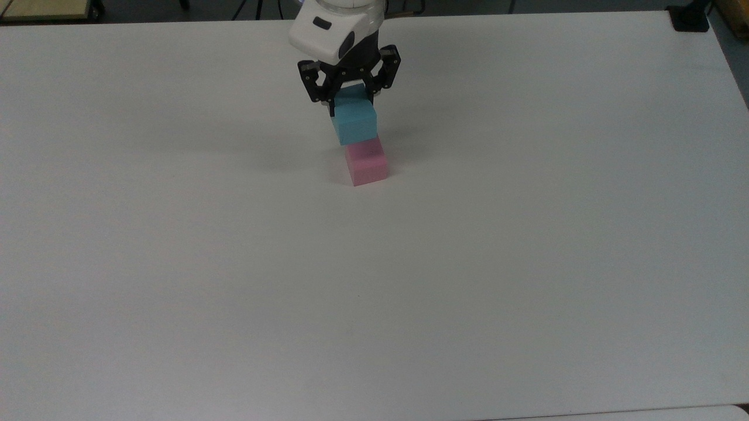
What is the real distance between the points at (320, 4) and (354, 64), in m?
0.094
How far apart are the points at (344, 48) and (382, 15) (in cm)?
6.8
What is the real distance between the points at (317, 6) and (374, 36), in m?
0.087
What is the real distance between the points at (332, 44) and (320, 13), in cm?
4.2
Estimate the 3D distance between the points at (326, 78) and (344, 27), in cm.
16.2
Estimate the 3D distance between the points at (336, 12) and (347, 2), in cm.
1.9
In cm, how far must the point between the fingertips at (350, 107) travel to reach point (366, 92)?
3.5
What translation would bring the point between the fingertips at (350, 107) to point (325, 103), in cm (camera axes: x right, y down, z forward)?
-3.4, 0.0, -3.5
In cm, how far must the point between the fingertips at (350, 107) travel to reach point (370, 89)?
5.7
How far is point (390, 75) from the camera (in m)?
0.738
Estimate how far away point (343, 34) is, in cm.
58.0
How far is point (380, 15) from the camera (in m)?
0.614
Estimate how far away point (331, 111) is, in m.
0.775
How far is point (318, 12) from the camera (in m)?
0.587
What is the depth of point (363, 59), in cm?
66.2
